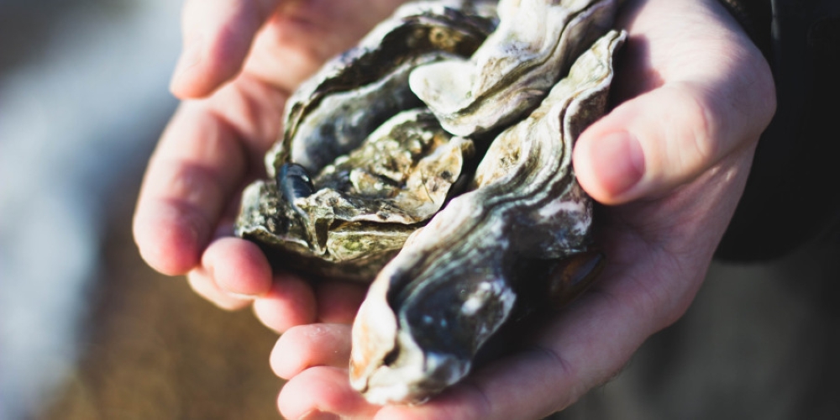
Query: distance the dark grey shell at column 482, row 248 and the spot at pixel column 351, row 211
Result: 51 millimetres
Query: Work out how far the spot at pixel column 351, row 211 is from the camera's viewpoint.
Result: 234 millimetres
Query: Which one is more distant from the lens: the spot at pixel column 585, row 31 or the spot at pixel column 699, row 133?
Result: the spot at pixel column 585, row 31
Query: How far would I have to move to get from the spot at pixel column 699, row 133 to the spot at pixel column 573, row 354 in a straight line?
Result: 61 millimetres
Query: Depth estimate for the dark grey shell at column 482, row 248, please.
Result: 196 millimetres
